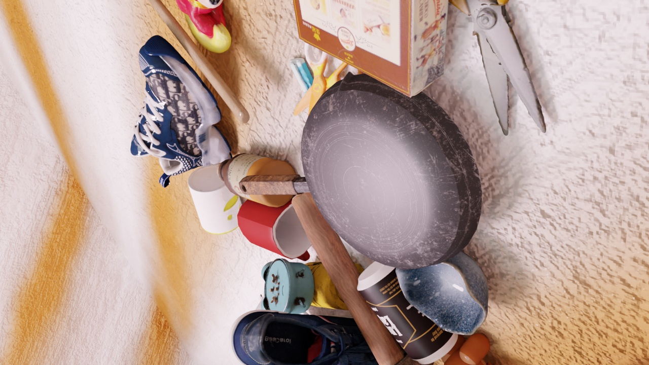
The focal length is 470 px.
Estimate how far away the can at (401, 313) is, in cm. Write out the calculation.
Opposite edges: (363, 270), (444, 356)
True span ~ 14.8 cm
Span in the image = sqrt((444 - 363)**2 + (356 - 270)**2) = 118 px
Depth = focal length * true span / span in the image = 470 * 14.8 / 118 = 58.9 cm
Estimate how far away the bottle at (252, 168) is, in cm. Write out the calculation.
Opposite edges: (223, 181), (291, 195)
True span ~ 10.6 cm
Span in the image = sqrt((291 - 223)**2 + (195 - 181)**2) = 69 px
Depth = focal length * true span / span in the image = 470 * 10.6 / 69 = 72.2 cm
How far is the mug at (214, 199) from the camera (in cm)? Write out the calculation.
Opposite edges: (205, 166), (227, 233)
True span ~ 12.9 cm
Span in the image = sqrt((227 - 205)**2 + (233 - 166)**2) = 71 px
Depth = focal length * true span / span in the image = 470 * 12.9 / 71 = 85.4 cm
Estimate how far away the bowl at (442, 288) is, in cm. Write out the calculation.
Opposite edges: (400, 287), (488, 287)
True span ~ 9.5 cm
Span in the image = 488 - 400 = 88 px
Depth = focal length * true span / span in the image = 470 * 9.5 / 88 = 50.7 cm
